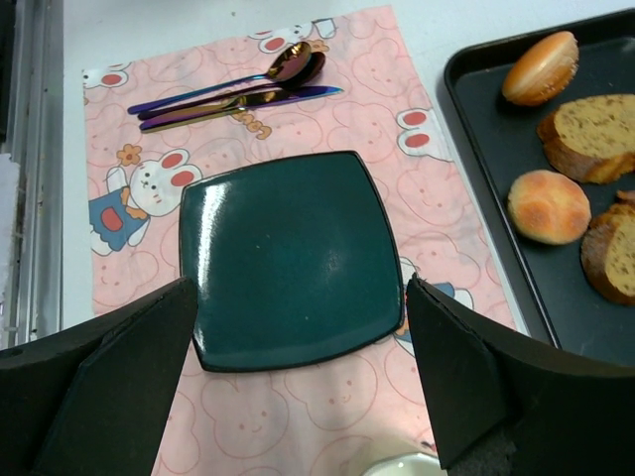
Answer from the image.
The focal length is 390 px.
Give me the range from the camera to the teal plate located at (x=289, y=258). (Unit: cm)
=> around 33.9 centimetres
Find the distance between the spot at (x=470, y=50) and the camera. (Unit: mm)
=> around 388 millimetres
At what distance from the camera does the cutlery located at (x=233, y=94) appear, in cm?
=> around 41.6 centimetres
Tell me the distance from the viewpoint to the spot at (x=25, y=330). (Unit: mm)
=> around 356 millimetres
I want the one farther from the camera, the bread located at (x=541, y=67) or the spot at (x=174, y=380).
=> the bread located at (x=541, y=67)
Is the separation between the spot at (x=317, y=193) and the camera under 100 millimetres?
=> no
